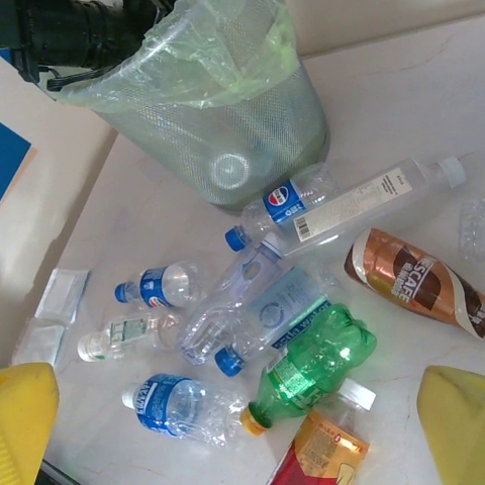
> Would you say my fingertips are to the right of the green bottle? Write 1 for yes and 0 for no.
0
> For the green bottle at pixel x=311, y=368 to reach the location of the white cap at pixel x=451, y=166, what distances along the camera's left/right, up/down and forward/back are needed?
right by 149 millimetres, up by 195 millimetres and forward by 31 millimetres
